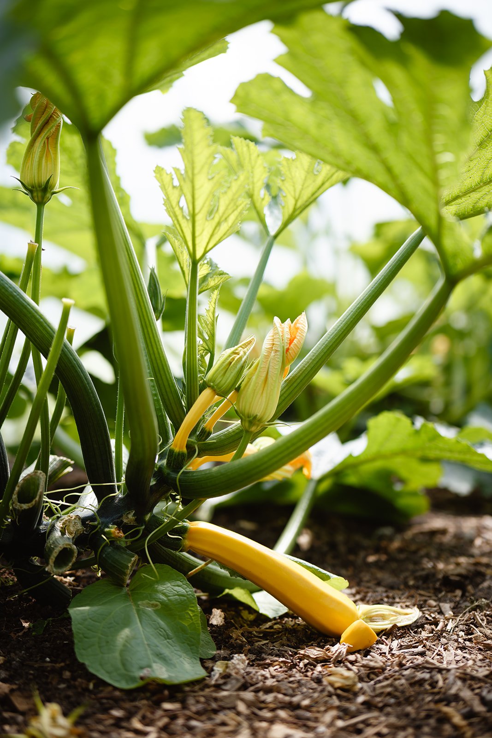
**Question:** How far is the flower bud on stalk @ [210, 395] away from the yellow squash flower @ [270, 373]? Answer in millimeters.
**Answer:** 61 millimetres.

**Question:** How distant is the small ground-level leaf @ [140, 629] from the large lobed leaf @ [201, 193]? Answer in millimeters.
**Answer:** 382 millimetres.

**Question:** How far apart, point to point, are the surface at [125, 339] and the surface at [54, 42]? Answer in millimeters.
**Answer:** 220 millimetres.

